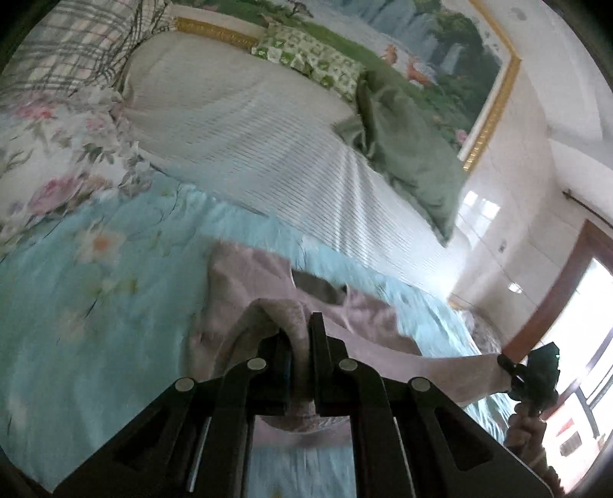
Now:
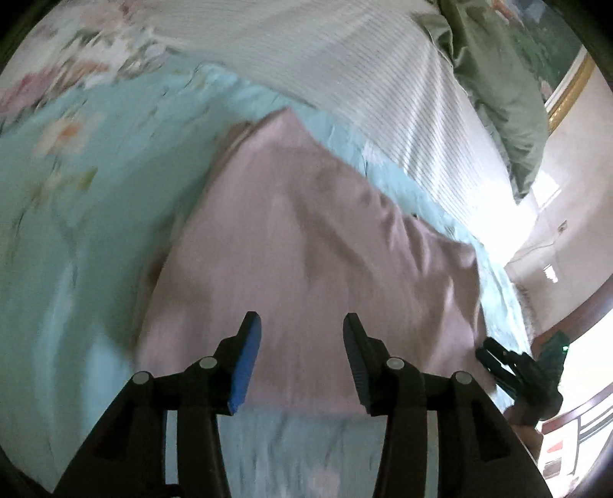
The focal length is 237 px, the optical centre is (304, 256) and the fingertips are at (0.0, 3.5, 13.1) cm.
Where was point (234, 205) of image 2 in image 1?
[231, 304]
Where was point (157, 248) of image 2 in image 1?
[192, 332]
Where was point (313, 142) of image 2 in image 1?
[265, 250]
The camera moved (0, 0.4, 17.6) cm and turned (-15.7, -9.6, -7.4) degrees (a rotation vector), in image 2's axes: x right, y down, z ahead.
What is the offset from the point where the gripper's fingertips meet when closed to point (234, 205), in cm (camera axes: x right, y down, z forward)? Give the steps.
Match in image 1: (231, 304)
Lens distortion: too large to triangulate
Depth: about 18.9 cm
Right of the camera: about -5.8 cm
Down from the camera: about -4.3 cm
Offset = (right, down, depth) - fingertips = (-5.8, -4.3, 18.9) - (0.0, 3.5, 13.1) = (-5.8, -7.8, 5.8) cm
If I closed now, would that point be between the fingertips? no
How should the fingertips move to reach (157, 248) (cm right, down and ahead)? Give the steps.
Match in image 1: (192, 332)
Lens distortion: large, but it mostly cancels out here
Without the rotation = (192, 332) rotated by (15.7, 9.6, 7.4) degrees = (237, 251)
Parallax in x = 237 - 157 = 80 px
Pixels from centre = 237 - 304 = -67 px
Depth = (focal length * move right - pixels from centre * move ahead) / parallax = (237 * 0 - (-67) * 17.6) / 80 = (0 - (-1179.2)) / 80 = 1179.2 / 80 = 14.7 cm
Right of the camera: about -10.6 cm
Down from the camera: about -0.6 cm
Offset = (right, down, depth) - fingertips = (-10.6, -0.6, 14.7) - (0.0, 3.5, 13.1) = (-10.6, -4.1, 1.6) cm
If I closed now, would that point be between the fingertips? no
